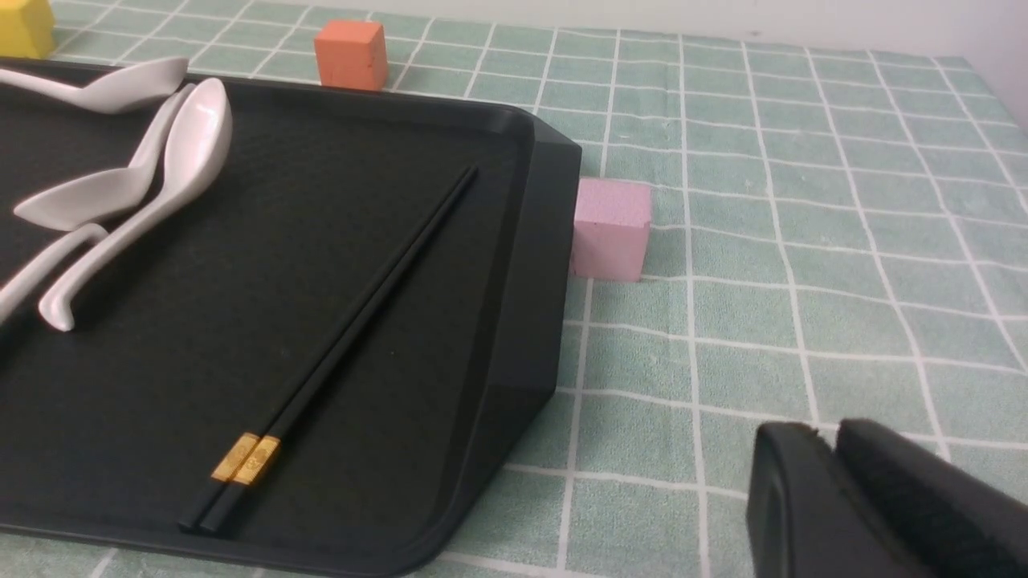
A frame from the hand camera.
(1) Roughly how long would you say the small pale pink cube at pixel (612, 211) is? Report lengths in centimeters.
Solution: 4.7
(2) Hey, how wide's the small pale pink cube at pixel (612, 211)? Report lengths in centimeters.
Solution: 3.3
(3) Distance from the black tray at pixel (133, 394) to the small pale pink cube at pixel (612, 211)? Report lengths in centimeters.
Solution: 21.0
